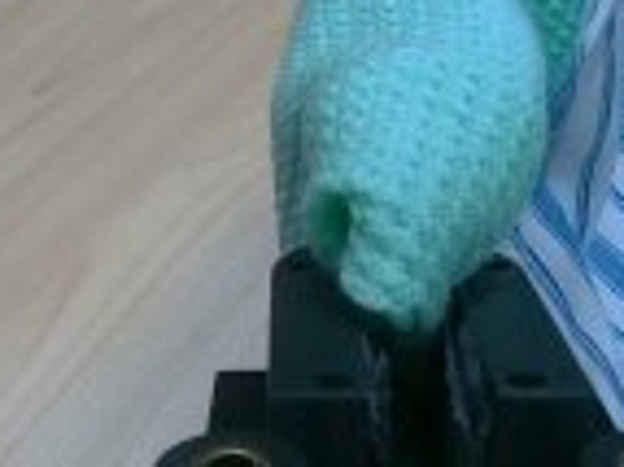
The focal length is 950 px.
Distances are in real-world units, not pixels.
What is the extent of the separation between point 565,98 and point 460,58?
2.8 centimetres

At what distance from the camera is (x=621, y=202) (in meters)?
0.12

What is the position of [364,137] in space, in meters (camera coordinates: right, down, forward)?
(0.005, -0.009, 0.097)

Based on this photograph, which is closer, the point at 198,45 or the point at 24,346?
the point at 24,346

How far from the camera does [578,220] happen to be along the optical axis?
119 millimetres

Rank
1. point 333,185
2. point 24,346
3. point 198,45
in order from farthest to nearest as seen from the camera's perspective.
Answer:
point 198,45
point 24,346
point 333,185

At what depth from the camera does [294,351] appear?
0.09m

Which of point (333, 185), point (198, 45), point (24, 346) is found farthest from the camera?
point (198, 45)

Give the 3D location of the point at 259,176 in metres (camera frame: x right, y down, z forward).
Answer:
(-0.017, -0.017, 0.306)

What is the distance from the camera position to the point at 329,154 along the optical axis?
9.8 centimetres

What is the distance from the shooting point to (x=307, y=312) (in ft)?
0.31

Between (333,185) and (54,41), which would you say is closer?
(333,185)

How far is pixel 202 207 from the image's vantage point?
299 mm

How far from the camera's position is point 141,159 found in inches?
12.28

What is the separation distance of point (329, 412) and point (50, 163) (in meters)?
0.25

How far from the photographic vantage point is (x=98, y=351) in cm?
26.9

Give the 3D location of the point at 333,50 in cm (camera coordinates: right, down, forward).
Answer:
(0.2, -2.0, 10.9)

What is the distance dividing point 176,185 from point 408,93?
21.3 cm

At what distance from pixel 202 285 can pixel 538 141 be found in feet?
0.62

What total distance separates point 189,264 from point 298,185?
0.607ft

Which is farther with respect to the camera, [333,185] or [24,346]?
[24,346]

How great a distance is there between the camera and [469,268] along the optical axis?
10.0 cm

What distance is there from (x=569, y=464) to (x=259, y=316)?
0.657ft
